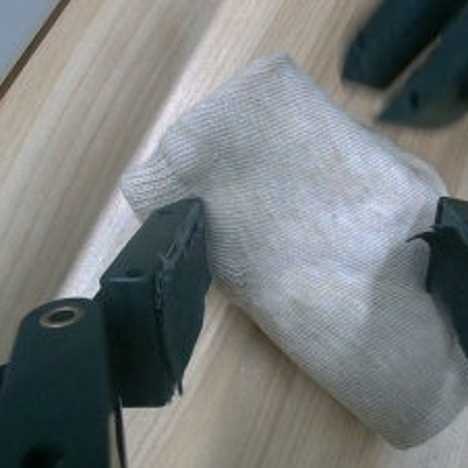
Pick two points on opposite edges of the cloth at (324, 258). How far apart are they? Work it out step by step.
Physical span: about 5.3 cm
Endpoints: (261, 327), (416, 160)
Apparent span = sqrt((416 - 261)^2 + (327 - 160)^2) = 228 px
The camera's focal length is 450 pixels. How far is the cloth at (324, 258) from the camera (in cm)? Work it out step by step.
Depth = focal length * physical span / apparent span = 450 * 5.3 / 228 = 10.5 cm
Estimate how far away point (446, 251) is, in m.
0.091
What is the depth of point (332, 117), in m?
0.099
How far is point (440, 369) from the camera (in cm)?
9.3
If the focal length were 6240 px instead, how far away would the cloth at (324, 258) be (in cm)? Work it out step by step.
Depth = focal length * physical span / apparent span = 6240 * 5.3 / 228 = 145.1 cm
